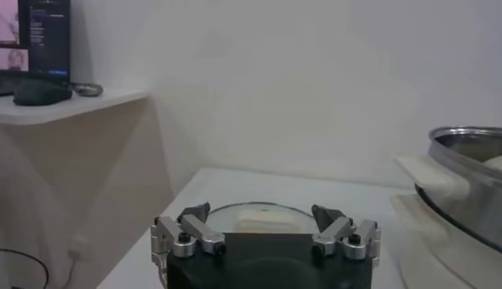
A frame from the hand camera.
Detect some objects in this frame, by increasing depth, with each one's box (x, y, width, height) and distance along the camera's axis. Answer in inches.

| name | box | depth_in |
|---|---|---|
| metal steamer pot | [397, 126, 105, 126] | 10.5 |
| white electric pot | [391, 156, 111, 133] | 11.9 |
| white wall shelf | [0, 89, 149, 37] | 16.1 |
| black computer mouse | [13, 79, 59, 27] | 18.4 |
| computer monitor | [0, 0, 71, 83] | 26.9 |

